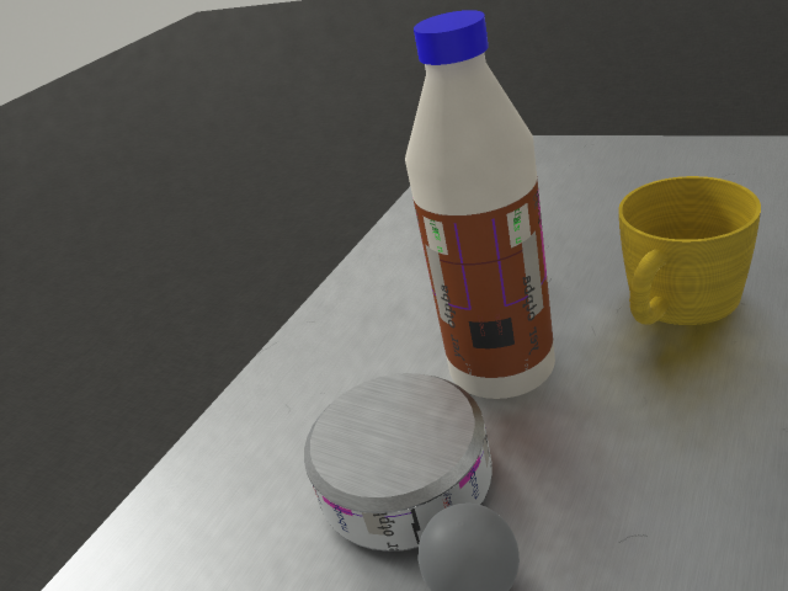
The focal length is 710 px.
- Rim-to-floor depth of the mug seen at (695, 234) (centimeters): 5.5
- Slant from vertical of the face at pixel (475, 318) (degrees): 0
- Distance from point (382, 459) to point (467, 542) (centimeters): 6.0
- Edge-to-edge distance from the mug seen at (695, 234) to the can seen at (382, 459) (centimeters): 10.0
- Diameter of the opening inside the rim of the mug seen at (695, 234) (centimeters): 6.8
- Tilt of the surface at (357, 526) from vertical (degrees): 0
